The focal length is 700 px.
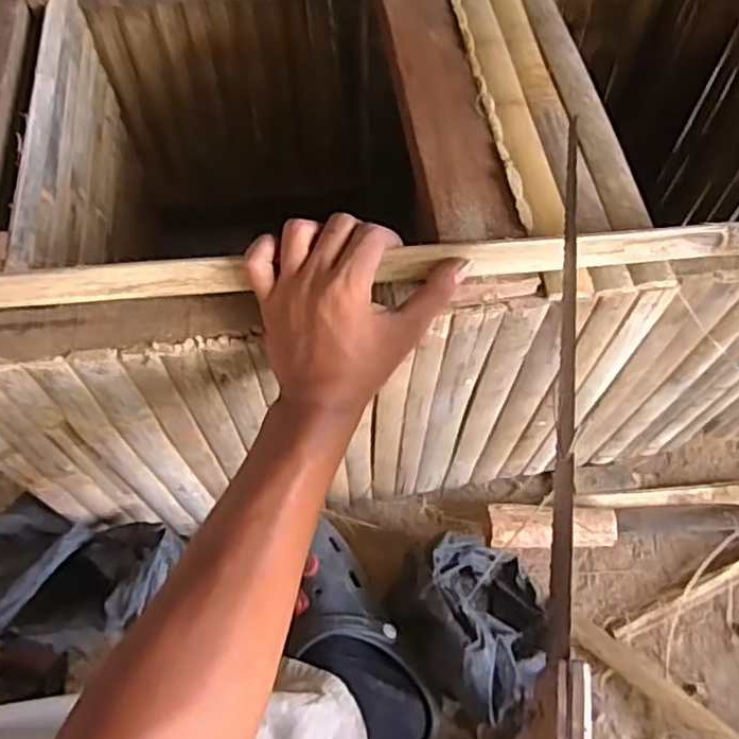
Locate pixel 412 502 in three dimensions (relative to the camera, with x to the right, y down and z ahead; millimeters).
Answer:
(51, 148, 809)

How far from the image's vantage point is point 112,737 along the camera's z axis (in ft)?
0.935

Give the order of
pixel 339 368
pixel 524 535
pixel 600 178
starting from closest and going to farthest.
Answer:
pixel 339 368
pixel 600 178
pixel 524 535

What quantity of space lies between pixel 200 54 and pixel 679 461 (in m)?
0.751

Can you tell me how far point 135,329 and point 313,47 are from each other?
491 millimetres

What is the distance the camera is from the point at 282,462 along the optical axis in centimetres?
38.8

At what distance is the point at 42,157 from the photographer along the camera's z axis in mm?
542

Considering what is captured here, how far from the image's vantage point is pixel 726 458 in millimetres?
868

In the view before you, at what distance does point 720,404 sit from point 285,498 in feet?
1.736

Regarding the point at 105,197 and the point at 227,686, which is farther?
the point at 105,197

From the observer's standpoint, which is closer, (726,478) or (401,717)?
(401,717)

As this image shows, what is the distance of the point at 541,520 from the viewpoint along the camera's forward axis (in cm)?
77.6

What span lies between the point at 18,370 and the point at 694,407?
0.609 metres

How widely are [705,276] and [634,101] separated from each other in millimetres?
486

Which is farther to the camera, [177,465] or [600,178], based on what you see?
[177,465]

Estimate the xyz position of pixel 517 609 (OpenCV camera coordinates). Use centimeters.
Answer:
(15.9, 25.0, 75.2)

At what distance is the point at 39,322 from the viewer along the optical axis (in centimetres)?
45.1

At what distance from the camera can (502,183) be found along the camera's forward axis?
48.0cm

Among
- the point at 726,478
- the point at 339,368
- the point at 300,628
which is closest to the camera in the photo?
the point at 339,368

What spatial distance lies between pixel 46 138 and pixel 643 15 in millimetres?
682

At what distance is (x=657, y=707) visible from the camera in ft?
2.392

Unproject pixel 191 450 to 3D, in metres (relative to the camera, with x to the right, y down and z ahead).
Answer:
(-0.147, 0.064, 0.590)

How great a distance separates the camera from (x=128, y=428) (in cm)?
53.3
